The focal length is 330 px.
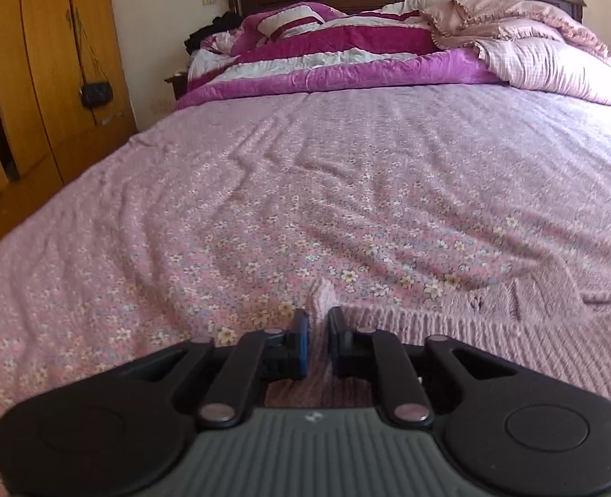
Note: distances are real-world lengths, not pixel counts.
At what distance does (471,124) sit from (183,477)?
589mm

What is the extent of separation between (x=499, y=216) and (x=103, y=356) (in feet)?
1.043

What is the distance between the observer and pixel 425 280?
204mm

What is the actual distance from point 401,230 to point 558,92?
100.3cm

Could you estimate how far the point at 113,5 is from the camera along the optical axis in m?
1.575

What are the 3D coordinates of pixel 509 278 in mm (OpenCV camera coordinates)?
(130, 20, 183)

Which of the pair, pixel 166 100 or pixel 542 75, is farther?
pixel 166 100

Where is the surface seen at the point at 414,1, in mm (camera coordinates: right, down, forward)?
(512, -1175, 1196)

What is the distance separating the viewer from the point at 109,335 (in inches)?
7.69

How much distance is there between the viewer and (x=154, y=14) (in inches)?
63.80

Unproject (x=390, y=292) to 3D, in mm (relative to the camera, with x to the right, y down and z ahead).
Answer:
(53, 27, 201)

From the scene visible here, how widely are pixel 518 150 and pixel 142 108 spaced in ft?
7.915

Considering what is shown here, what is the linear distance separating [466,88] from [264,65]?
2.662 ft

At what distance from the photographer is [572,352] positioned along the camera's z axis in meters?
0.123

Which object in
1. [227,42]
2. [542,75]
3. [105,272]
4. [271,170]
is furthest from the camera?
[227,42]

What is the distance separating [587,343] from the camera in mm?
124

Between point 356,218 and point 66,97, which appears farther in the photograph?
point 66,97

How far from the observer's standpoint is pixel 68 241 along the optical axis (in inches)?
12.64

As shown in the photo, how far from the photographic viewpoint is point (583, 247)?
0.645ft

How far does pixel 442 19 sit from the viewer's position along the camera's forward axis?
1.019 metres

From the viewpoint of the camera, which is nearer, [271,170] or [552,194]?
[552,194]

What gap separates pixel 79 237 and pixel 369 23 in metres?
1.414

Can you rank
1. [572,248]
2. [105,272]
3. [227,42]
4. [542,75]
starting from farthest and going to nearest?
[227,42] > [542,75] > [105,272] > [572,248]
